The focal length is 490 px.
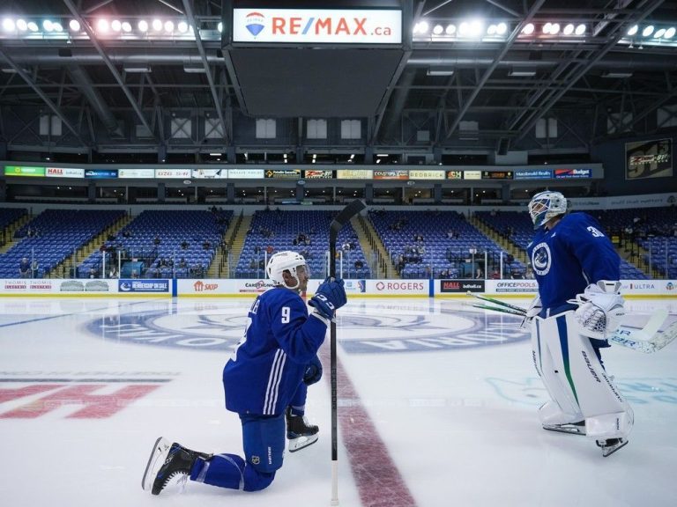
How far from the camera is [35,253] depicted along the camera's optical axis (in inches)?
795

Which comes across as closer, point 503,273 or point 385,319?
point 385,319

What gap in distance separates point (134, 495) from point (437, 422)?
2130 mm

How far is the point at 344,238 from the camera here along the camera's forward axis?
24062 mm

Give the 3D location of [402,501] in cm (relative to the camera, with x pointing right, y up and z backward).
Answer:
(31, -119, -234)

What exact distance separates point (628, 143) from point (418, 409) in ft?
94.4

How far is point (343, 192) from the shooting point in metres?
31.5

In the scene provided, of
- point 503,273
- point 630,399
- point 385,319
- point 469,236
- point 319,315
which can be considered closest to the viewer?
point 319,315

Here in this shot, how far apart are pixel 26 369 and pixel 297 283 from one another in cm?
443

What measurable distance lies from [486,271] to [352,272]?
4.89 m

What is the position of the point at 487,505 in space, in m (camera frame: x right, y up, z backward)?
(0.70, -1.19, -2.30)

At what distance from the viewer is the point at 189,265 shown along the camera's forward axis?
18203mm

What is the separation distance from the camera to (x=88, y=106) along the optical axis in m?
26.4

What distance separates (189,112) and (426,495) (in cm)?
2859

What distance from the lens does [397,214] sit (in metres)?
27.8

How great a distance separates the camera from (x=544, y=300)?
3268 millimetres

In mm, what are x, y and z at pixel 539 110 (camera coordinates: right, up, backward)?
(9742, 6958, -23719)

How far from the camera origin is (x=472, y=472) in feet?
8.86

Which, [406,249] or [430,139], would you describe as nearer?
[406,249]

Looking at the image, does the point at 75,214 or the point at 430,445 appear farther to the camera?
the point at 75,214

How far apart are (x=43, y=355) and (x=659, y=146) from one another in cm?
2972

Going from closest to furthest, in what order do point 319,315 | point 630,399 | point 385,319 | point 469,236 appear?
point 319,315 → point 630,399 → point 385,319 → point 469,236

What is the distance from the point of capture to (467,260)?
18203mm
